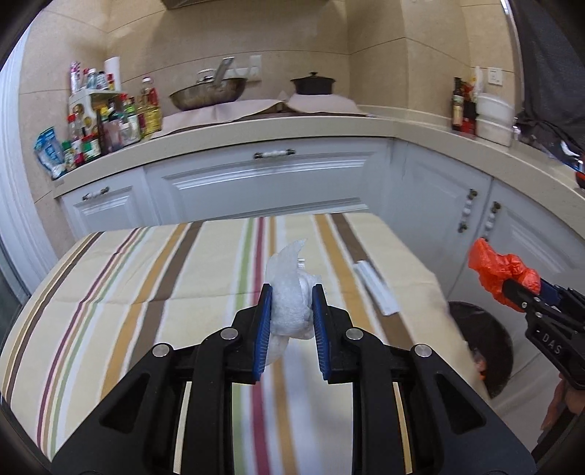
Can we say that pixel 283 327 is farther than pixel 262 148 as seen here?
No

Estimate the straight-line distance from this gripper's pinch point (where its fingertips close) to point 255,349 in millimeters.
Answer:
61

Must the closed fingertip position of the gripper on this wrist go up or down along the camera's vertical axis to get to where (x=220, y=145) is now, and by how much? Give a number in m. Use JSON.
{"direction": "up", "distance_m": 0.278}

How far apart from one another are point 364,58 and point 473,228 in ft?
3.085

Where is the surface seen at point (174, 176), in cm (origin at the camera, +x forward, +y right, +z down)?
(57.5, -34.5, -17.3)

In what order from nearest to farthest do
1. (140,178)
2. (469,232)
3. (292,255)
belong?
(292,255), (469,232), (140,178)

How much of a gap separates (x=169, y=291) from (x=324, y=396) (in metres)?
0.241

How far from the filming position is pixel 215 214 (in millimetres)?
663

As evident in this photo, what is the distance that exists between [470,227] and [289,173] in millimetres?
529

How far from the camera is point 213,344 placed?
0.225 feet

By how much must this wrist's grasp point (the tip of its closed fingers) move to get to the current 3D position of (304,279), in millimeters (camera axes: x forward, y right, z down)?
(-19, 6, -13)

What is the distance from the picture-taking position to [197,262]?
331 millimetres

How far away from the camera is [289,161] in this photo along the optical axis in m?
0.639

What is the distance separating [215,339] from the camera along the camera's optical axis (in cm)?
7.1

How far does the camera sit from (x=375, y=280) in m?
0.269

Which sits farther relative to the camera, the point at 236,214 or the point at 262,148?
the point at 236,214

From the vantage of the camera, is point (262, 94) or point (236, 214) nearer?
point (236, 214)

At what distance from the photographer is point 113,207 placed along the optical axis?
544mm

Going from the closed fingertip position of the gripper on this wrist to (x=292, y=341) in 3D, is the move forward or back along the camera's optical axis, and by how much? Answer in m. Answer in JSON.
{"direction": "forward", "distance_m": 0.083}

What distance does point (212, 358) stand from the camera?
0.061 m

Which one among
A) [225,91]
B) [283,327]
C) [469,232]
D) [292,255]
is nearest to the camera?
[283,327]

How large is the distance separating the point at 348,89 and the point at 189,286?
1.253 m

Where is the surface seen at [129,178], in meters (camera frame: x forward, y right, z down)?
(0.522, -0.483, -0.170)

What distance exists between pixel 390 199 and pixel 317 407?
76.5cm

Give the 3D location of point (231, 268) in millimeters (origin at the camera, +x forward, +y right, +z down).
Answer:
(317, -90, 46)

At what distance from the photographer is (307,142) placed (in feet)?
2.023

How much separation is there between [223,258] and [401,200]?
632 mm
